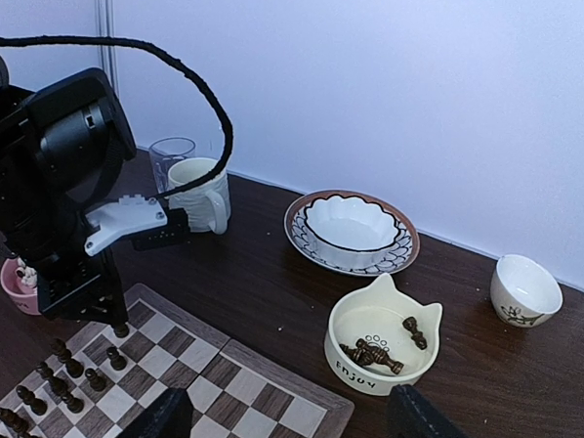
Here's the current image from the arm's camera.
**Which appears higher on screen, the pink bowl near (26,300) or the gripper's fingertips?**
the pink bowl near (26,300)

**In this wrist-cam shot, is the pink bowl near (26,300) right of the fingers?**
nope

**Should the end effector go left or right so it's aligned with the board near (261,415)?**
left

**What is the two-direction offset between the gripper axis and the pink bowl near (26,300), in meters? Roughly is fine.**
0.32 meters left; 0.12 meters down

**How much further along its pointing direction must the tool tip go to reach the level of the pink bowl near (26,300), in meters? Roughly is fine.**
0.19 meters

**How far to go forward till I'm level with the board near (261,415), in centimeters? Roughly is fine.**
11 centimeters

